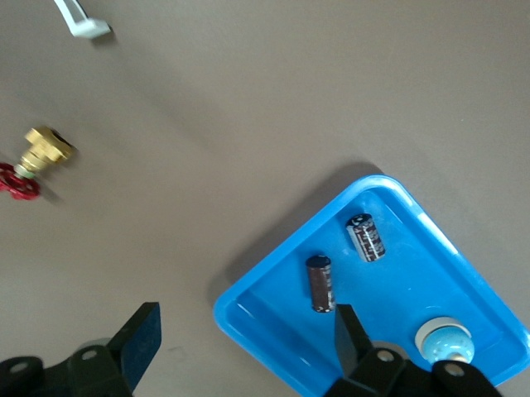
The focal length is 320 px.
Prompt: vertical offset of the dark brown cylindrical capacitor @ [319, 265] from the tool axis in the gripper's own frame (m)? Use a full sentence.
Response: For the arm to point straight at the dark brown cylindrical capacitor @ [319, 265], its up/down shift in the end effector's frame is 0.025 meters down.

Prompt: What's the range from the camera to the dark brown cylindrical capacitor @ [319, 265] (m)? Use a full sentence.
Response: The dark brown cylindrical capacitor @ [319, 265] appears at a camera distance of 0.358 meters.

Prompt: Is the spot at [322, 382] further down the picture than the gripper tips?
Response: Yes.

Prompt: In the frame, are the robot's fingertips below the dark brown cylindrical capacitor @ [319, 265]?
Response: Yes.

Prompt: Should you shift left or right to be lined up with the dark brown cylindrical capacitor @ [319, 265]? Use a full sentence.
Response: To reach the dark brown cylindrical capacitor @ [319, 265], the hand has to go right.

